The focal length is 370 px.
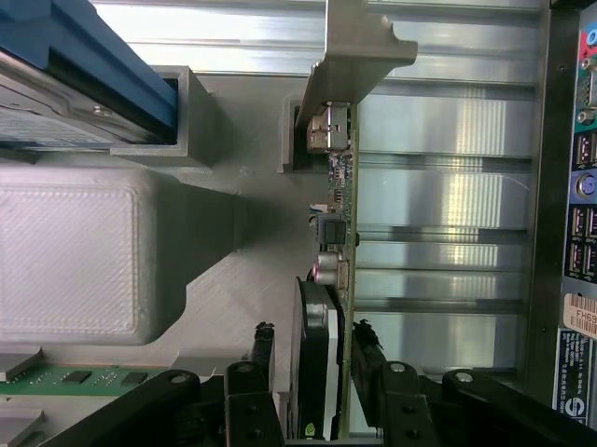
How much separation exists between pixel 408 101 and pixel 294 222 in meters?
0.09

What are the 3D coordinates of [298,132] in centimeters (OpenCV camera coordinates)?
(0.1, -4.0, 15.6)

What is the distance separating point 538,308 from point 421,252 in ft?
0.21

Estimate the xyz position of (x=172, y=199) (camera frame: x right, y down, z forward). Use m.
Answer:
(-0.022, -0.005, 0.064)

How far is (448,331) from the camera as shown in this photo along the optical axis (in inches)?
8.01

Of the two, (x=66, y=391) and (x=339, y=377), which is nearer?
(x=339, y=377)

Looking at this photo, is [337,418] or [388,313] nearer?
[337,418]

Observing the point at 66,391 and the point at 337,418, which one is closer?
the point at 337,418

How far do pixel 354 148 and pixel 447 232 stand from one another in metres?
0.11

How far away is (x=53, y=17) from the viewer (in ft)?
0.25

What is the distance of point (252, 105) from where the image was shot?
192mm

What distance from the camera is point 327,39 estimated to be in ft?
0.24

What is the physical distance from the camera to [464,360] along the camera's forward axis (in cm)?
20.4

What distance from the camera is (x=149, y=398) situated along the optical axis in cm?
8.8

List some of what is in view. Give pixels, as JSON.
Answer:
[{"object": "gpu", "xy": [340, 185]}]

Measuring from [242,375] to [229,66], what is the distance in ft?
0.53

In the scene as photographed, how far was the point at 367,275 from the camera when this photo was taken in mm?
202

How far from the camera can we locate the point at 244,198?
194mm
